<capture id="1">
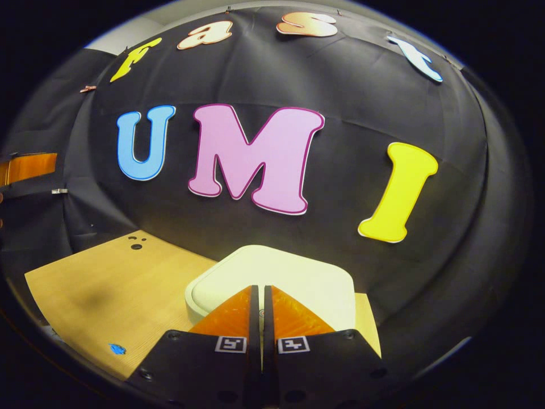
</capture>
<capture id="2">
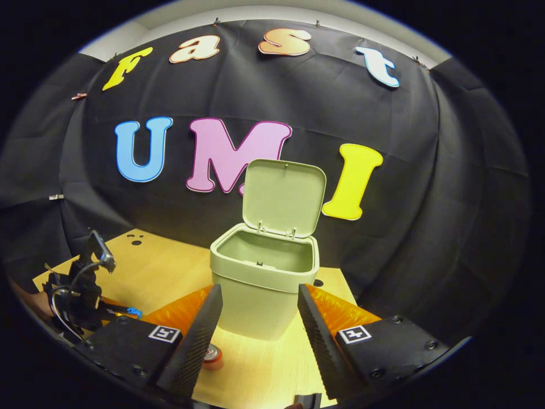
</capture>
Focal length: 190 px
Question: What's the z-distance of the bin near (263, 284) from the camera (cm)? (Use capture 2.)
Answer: Approximately 25.4 centimeters

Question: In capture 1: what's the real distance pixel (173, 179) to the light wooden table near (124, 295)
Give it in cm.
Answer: Approximately 44.6 centimeters

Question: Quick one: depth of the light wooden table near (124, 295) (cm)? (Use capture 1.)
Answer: Approximately 33.2 centimeters

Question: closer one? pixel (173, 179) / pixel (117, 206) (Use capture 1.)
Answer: Pixel (173, 179)

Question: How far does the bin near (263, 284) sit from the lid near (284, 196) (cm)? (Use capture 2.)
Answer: Approximately 23.6 centimeters

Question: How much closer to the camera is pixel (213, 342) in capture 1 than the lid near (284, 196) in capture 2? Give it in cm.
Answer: 36.7 centimeters

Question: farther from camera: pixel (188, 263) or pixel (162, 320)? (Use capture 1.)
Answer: Pixel (188, 263)

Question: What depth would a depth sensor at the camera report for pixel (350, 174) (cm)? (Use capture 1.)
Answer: Approximately 38.9 centimeters

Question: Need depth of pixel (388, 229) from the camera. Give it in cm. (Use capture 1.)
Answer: Approximately 40.5 centimeters

